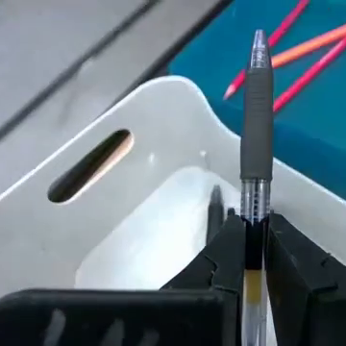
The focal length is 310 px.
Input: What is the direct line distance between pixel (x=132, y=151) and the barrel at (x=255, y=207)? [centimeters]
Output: 13 centimeters.
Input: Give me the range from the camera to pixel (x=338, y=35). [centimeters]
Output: 28 centimeters.
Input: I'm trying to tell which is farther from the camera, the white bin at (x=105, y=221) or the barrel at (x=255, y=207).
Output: The white bin.
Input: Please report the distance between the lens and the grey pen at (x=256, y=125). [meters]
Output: 0.09 meters.
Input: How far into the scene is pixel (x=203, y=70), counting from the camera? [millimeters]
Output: 245 millimeters.
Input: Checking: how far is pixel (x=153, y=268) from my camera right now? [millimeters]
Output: 202 millimeters.
